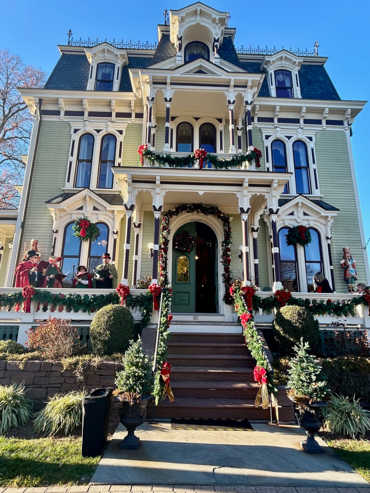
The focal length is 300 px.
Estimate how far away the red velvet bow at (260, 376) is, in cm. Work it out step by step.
Endpoints: (260, 366), (260, 384)
Physical size ≈ 34.6 cm
Size in pixels = 384 − 366 = 18 px
Depth = focal length × physical size ÷ size in pixels = 300 × 34.6 ÷ 18 = 576.7 cm
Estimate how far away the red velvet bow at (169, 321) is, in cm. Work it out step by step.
Endpoints: (170, 313), (168, 328)
Physical size ≈ 34.9 cm
Size in pixels = √((170 − 168)² + (328 − 313)²) = 15 px
Depth = focal length × physical size ÷ size in pixels = 300 × 34.9 ÷ 15 = 698.0 cm
